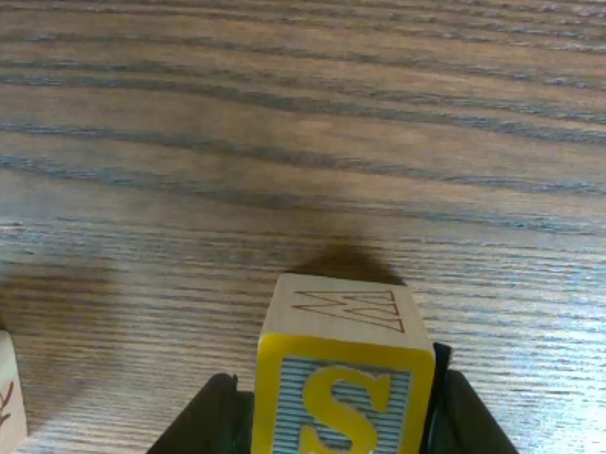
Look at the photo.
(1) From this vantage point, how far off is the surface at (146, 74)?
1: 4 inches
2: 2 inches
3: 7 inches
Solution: 1
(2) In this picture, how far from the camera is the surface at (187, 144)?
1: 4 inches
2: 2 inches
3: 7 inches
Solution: 1
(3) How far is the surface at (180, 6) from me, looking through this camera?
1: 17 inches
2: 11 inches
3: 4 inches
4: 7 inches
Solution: 3
